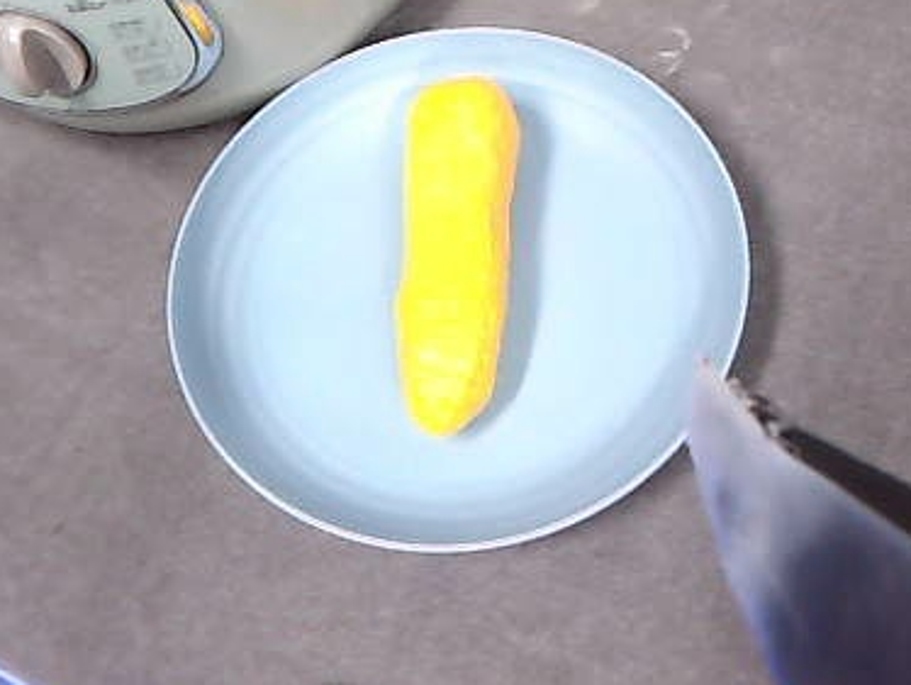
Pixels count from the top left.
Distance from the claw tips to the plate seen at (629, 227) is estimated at 278 millimetres.
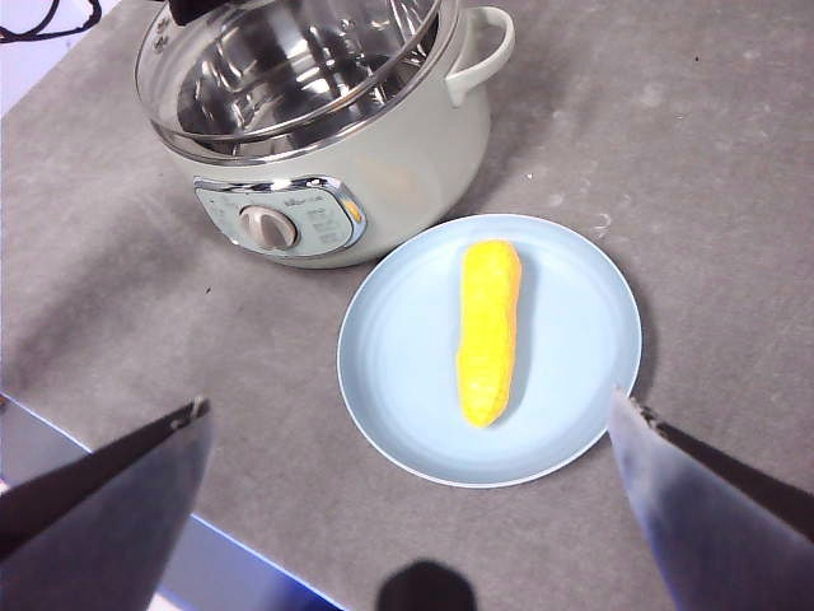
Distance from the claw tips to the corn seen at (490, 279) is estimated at 257 millimetres.
